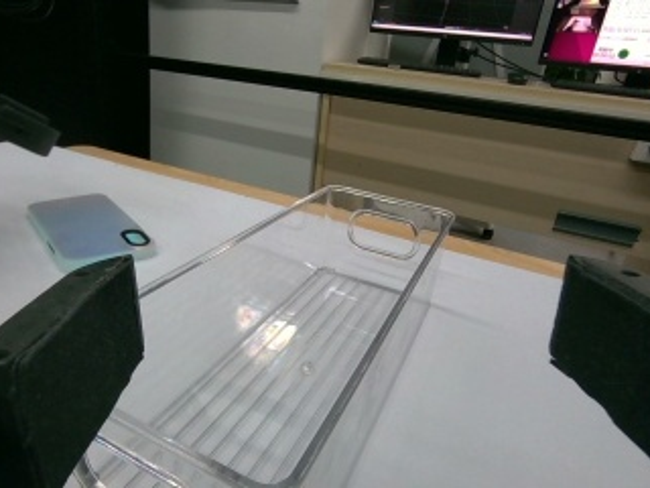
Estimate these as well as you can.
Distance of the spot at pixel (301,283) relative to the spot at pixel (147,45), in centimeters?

142.5 centimeters.

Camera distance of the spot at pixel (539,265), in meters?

0.465 meters.

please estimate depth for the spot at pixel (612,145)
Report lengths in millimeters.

1237 millimeters.

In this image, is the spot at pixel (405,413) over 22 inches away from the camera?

No.

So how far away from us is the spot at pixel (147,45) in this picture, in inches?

56.9 inches.

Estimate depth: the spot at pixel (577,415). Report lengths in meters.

0.245 meters.

